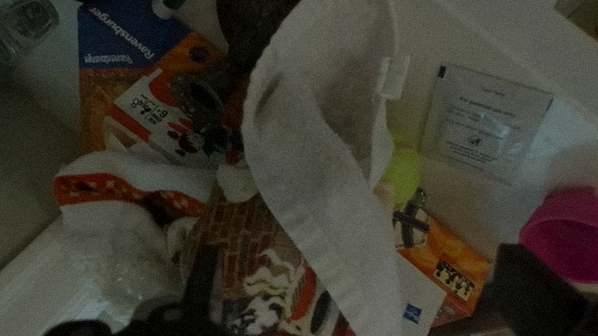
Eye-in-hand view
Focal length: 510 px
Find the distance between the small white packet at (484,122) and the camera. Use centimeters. Looks like 32.3 centimetres.
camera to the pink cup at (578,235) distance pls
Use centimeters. Roughly 32.9 centimetres from the viewpoint.
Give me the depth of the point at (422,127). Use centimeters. Roughly 35.6 centimetres.
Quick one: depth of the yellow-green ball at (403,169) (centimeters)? I'd say 33.2 centimetres.
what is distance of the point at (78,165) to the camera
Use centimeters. Maybe 33.6 centimetres.
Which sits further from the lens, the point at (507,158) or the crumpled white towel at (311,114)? the point at (507,158)
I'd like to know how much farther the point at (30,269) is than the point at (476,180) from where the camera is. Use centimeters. My estimate is 16.9 centimetres.
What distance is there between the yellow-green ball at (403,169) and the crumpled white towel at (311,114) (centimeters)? approx 8.1 centimetres
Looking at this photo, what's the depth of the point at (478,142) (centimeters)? 33.5 centimetres.
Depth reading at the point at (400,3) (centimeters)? Roughly 30.2 centimetres.
